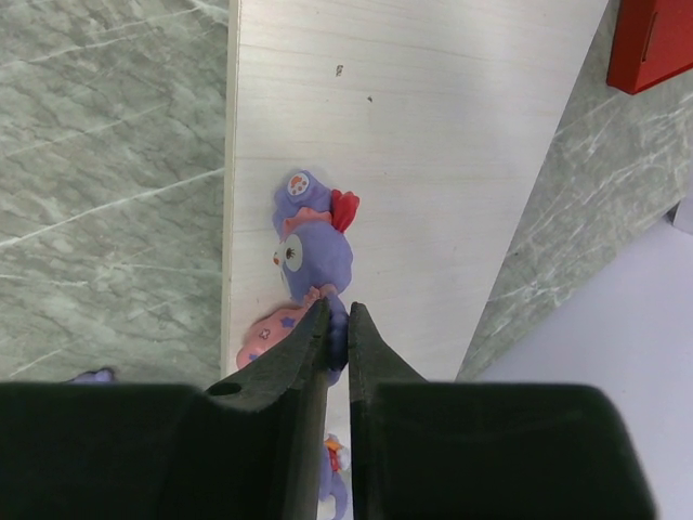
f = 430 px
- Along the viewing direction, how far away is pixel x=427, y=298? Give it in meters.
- ~0.293 meters
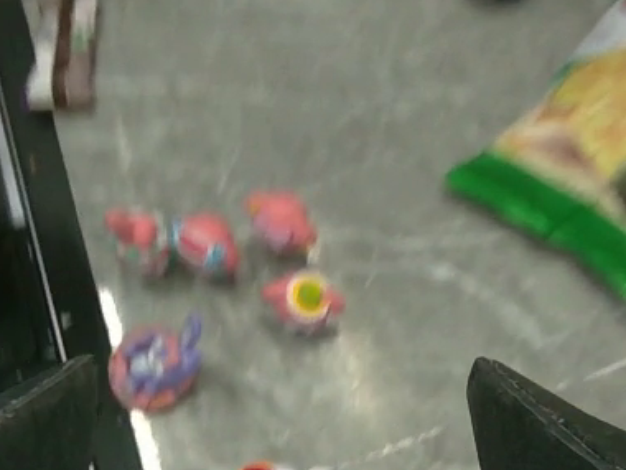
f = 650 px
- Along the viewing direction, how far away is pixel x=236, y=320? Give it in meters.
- ~0.495 meters
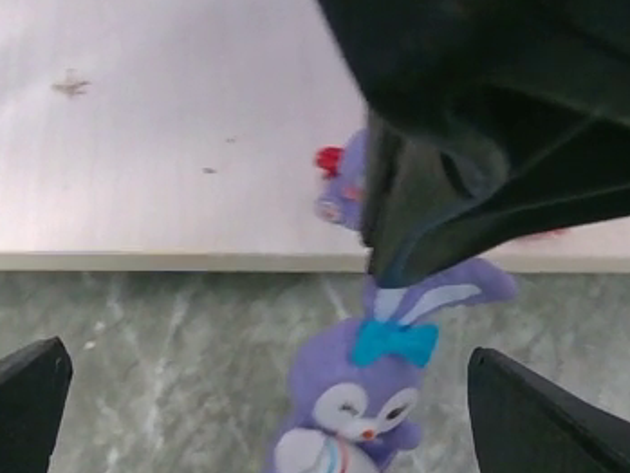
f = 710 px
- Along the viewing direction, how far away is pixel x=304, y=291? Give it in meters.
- ~0.373 meters
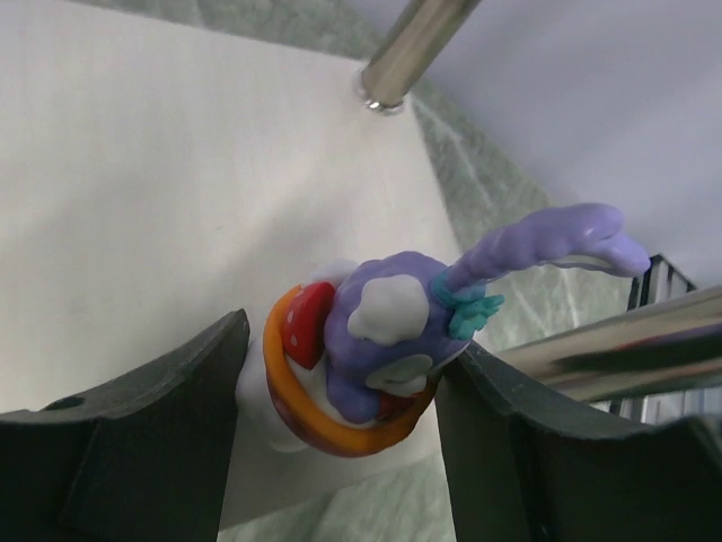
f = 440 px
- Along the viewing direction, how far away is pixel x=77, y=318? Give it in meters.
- ~0.133 meters
